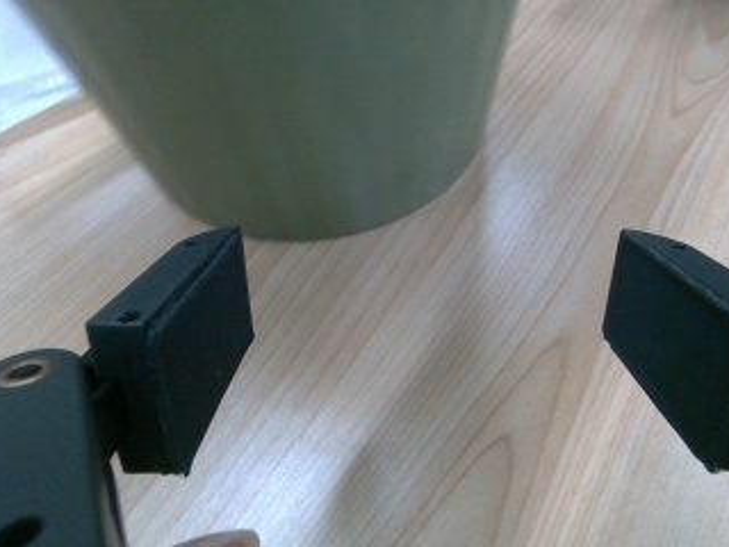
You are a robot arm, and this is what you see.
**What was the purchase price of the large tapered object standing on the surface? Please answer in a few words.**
The photo cannot show that.

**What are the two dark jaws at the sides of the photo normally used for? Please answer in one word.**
Gripping

**how far away is the bucket seen at x=295, y=112 from the camera in this shot
Reply in plain English.**
The distance from the camera to the bucket seen at x=295, y=112 comes out to 14.6 centimetres.

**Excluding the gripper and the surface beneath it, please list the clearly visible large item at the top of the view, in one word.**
Container

